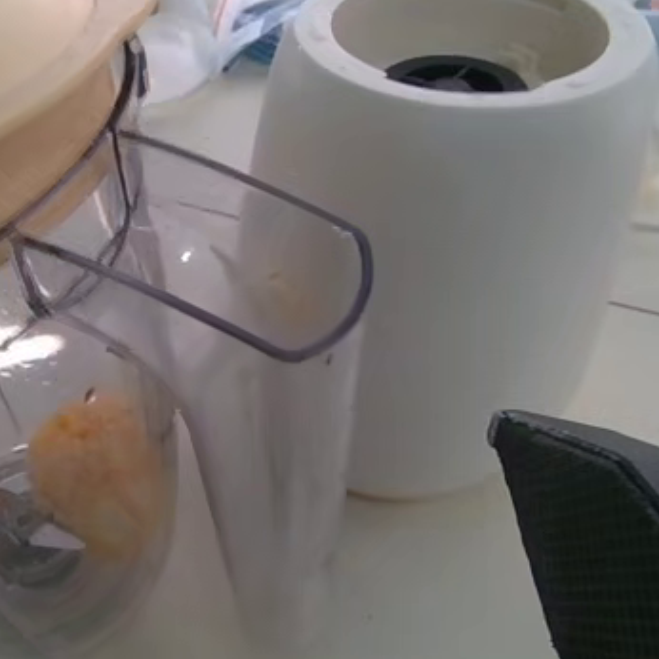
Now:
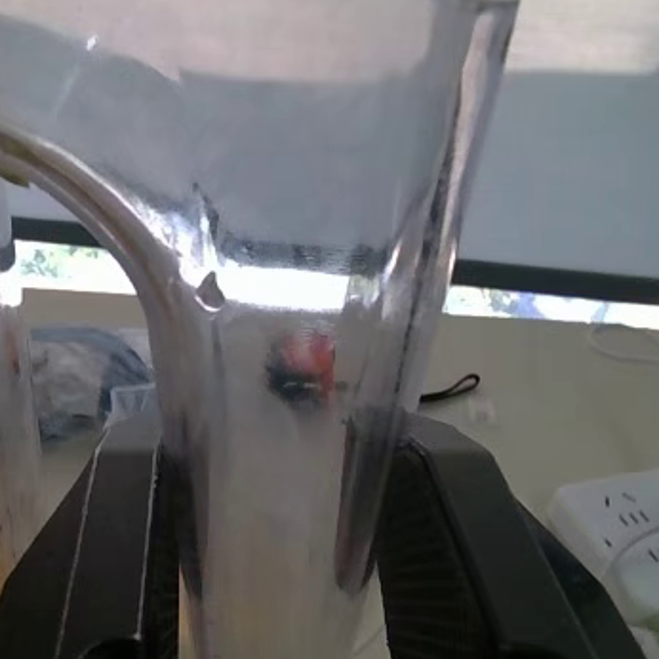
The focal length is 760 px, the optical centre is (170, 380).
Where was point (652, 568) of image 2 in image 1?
out of view
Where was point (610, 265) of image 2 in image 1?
out of view
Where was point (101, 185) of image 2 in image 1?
moved
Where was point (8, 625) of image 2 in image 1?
on the gripper
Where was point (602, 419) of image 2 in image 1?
out of view
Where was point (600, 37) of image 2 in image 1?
out of view
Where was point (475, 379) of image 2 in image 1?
out of view
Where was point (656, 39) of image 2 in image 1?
out of view
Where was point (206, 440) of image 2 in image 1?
moved
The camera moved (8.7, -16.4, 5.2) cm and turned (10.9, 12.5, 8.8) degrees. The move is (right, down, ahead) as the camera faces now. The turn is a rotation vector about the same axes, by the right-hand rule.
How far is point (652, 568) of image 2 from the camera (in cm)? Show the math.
In image 1: out of view, so can't triangulate
Estimated depth ≈ 38.7 cm
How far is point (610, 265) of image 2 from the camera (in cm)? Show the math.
In image 1: out of view, so can't triangulate
Estimated depth ≈ 73.4 cm
